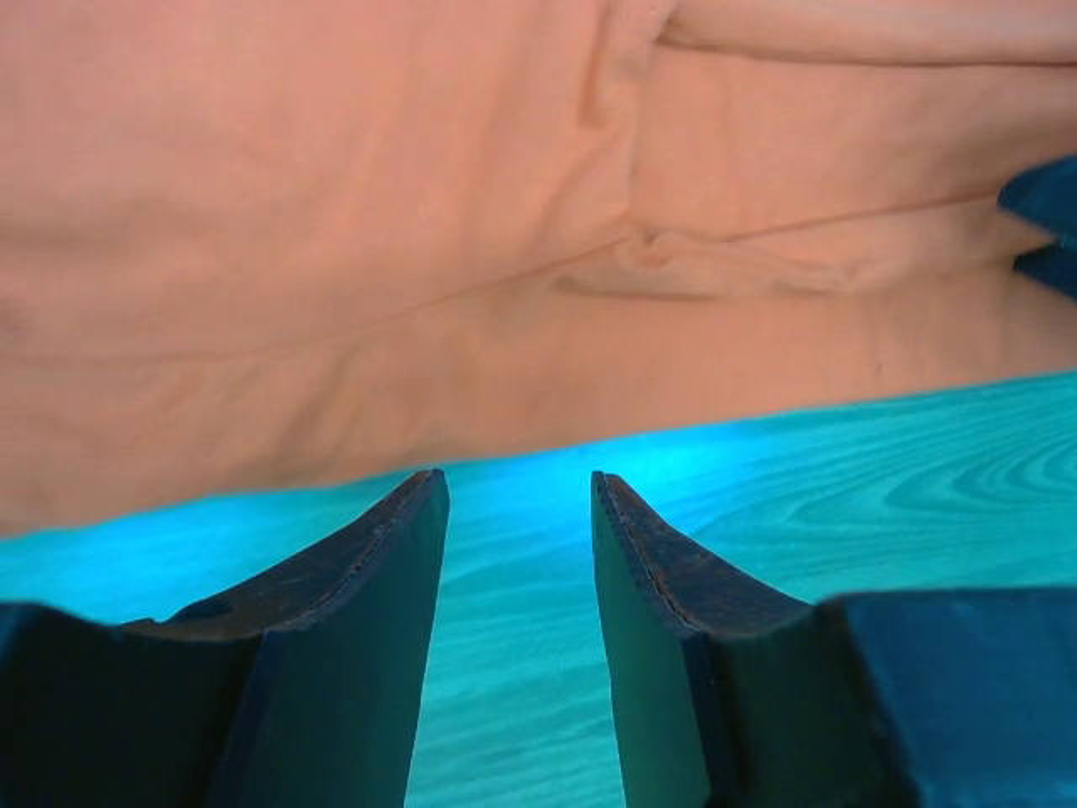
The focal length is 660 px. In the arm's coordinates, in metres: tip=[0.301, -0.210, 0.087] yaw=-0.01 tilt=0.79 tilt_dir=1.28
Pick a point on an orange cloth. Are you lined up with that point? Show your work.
Orange cloth: pixel (323, 239)
Spot straight below the gripper: (468, 435)
Gap right in the picture: about -0.043 m
Gap up in the picture: about 0.062 m
Picture right, in the arm's axes = (cos(yaw), sin(yaw)) = (cos(-0.01), sin(-0.01)) = (1.000, -0.010)
Picture up, in the arm's axes = (-sin(yaw), cos(yaw)) = (0.010, 1.000)
Move = gap right * picture right + gap up * picture up = -0.043 * (1.000, -0.010) + 0.062 * (0.010, 1.000) = (-0.042, 0.062) m
Target = tip + move = (0.301, -0.210) + (-0.042, 0.062) = (0.259, -0.148) m
Distance to move = sqrt((-0.042)^2 + 0.062^2) = 0.075 m
Lined up (within 0.02 m)? 0.075 >= 0.02, so no
